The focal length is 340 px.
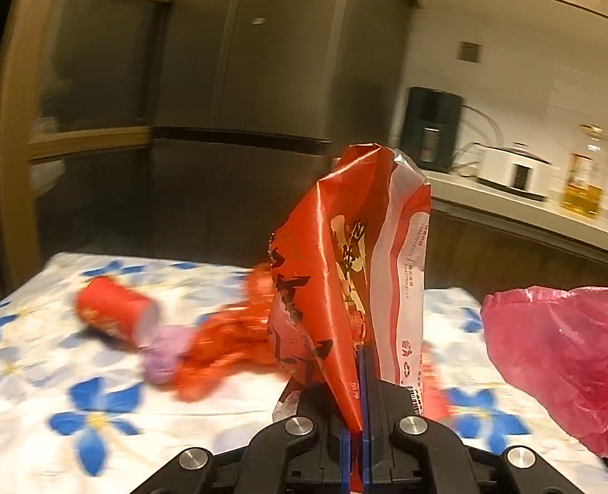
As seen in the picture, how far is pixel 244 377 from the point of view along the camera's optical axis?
311 mm

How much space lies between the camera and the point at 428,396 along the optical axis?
0.746 ft

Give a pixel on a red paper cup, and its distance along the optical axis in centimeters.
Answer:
[117, 308], 30.9 centimeters

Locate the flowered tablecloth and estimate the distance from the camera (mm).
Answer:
[95, 411], 230 mm

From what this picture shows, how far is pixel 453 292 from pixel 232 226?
706 millimetres

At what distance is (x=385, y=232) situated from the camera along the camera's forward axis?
0.15 meters

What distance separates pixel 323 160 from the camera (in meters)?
0.92

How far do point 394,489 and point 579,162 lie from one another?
131.0 centimetres

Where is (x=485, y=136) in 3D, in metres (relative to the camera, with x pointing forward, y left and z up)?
(1.221, -0.722, 0.469)

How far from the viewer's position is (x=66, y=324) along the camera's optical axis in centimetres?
33.3

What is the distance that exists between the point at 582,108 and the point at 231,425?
1573 mm

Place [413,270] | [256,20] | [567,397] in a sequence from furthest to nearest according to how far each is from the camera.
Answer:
[256,20] > [413,270] > [567,397]

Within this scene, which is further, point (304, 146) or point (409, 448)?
point (304, 146)

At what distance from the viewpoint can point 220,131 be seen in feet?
3.29

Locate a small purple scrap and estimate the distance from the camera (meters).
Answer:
[167,354], 0.281 meters

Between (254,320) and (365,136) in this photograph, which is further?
(365,136)

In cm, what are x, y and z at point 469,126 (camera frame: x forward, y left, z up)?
(124.7, -66.1, 51.3)

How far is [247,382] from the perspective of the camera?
30.4 centimetres

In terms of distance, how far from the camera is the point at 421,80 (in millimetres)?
1296

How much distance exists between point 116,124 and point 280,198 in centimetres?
78.4
